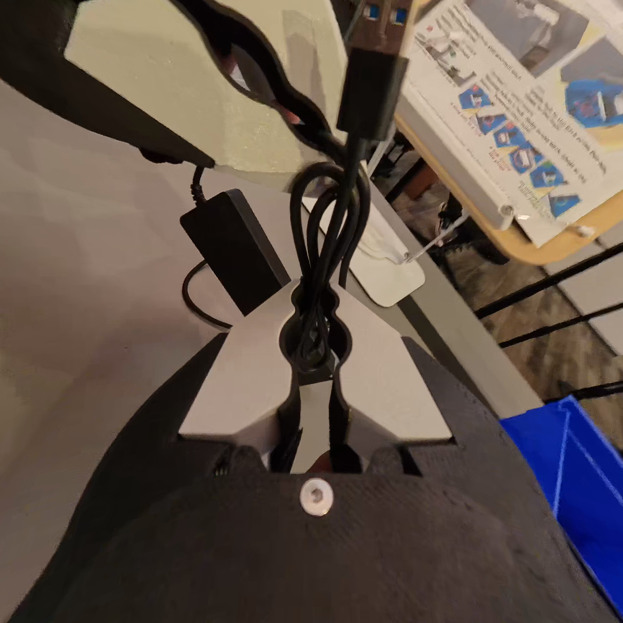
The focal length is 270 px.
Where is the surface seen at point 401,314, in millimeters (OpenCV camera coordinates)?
(134, 5, 405)

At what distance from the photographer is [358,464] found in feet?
0.81

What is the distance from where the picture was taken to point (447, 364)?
1.324 feet

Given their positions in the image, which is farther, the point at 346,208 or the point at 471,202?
the point at 471,202

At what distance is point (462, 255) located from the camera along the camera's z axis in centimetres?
263.1

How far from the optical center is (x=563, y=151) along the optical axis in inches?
10.95

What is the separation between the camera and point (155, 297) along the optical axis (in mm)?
242

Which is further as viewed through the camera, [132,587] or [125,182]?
[125,182]

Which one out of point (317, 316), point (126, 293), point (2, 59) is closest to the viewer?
point (2, 59)

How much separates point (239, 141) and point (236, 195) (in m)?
0.08

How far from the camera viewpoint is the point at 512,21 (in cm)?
29.2

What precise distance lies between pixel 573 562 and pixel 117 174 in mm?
381

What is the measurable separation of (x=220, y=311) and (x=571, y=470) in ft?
1.53

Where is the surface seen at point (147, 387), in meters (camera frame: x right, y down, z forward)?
(-0.123, 0.057, 0.209)

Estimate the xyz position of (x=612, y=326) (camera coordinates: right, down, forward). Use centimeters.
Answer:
(375.7, 18.4, 336.1)

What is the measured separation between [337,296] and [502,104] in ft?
1.12

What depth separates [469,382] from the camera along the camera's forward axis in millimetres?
411

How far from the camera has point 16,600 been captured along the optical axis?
0.14 metres

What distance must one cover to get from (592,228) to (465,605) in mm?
378

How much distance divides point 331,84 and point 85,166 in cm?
29.5

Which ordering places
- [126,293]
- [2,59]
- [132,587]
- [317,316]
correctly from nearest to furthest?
[132,587] < [2,59] < [317,316] < [126,293]

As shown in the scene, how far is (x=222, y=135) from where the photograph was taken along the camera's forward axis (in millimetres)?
85

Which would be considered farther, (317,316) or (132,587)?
(317,316)
